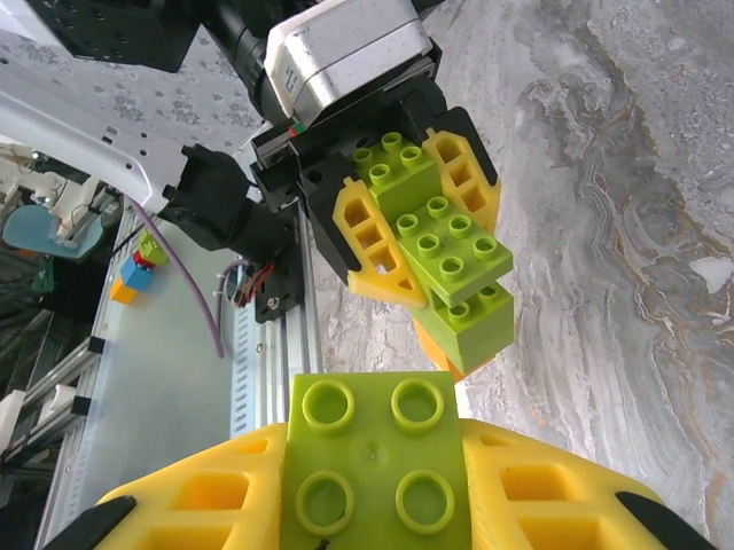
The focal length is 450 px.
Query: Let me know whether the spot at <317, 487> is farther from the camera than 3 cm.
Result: Yes.
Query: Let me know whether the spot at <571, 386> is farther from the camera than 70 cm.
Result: No.
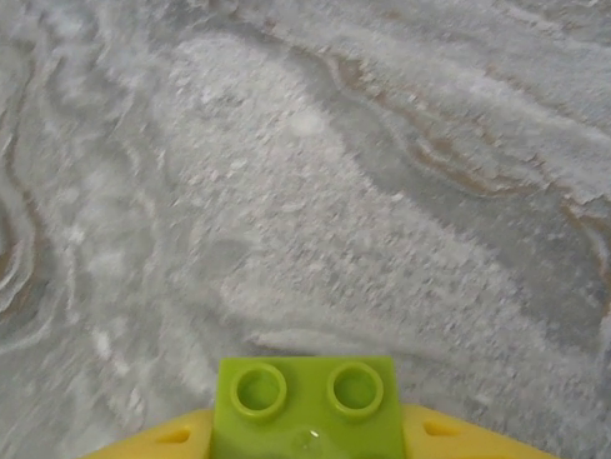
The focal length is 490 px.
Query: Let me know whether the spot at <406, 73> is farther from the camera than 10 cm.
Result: Yes.
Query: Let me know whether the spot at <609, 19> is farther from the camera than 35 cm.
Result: No.
